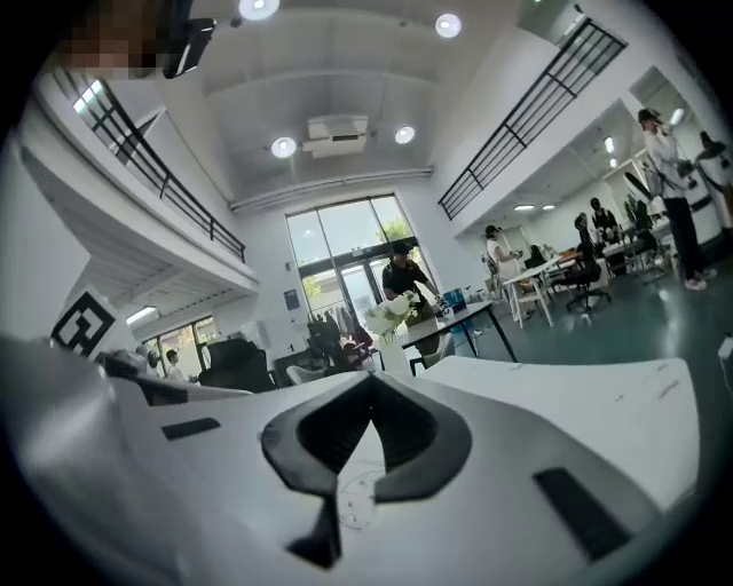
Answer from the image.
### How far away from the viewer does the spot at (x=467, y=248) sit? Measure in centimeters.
485 centimetres

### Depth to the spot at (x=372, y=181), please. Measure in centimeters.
486 centimetres

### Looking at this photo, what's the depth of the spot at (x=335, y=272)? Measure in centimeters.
439 centimetres

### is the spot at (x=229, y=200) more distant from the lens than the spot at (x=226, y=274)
yes

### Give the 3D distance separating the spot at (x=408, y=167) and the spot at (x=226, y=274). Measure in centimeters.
588 centimetres

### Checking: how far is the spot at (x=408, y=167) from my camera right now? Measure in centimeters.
495 centimetres

